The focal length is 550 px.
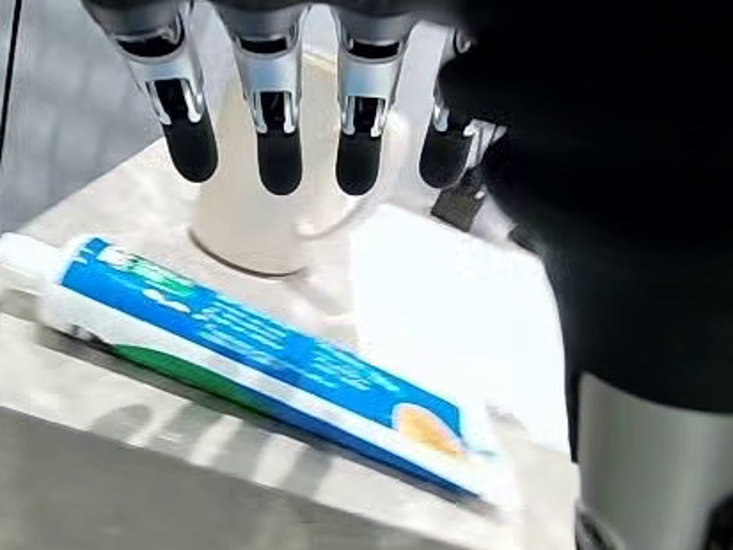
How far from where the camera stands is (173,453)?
0.613 feet

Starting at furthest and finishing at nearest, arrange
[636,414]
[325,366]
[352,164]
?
[325,366]
[352,164]
[636,414]

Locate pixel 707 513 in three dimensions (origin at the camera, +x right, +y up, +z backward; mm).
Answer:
(59, -41, -98)

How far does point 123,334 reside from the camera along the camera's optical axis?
0.207m

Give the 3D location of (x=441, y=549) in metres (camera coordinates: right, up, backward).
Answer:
(0.028, -0.105, -0.214)

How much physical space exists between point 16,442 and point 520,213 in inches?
7.07

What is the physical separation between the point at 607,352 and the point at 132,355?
17.5 centimetres

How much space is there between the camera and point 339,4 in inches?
3.26

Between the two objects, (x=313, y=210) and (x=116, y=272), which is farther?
(x=313, y=210)

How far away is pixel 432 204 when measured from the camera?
64.5 centimetres

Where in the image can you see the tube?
(256, 361)

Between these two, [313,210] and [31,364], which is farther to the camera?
[313,210]

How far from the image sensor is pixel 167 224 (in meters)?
0.348

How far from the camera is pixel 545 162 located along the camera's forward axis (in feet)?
0.217

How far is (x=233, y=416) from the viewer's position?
0.210 meters

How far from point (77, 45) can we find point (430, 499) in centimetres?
58.9

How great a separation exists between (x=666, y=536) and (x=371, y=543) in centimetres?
12.9

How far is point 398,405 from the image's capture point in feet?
0.786

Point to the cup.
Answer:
(263, 206)
